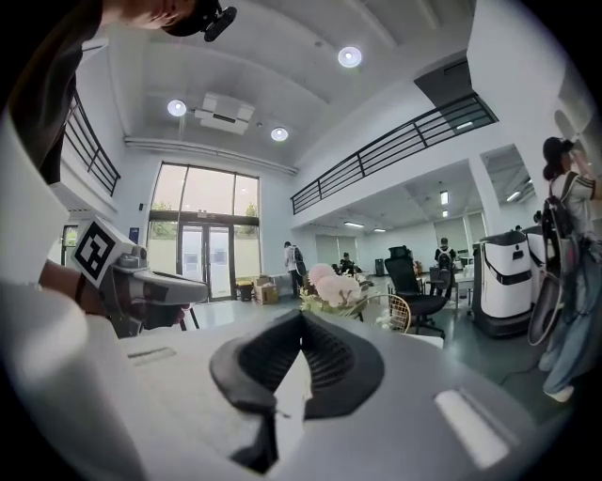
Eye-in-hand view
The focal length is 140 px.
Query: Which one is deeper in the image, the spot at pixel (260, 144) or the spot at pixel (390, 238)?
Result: The spot at pixel (390, 238).
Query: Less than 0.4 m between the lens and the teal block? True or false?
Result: Teal block not found.
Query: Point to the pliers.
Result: No pliers visible.
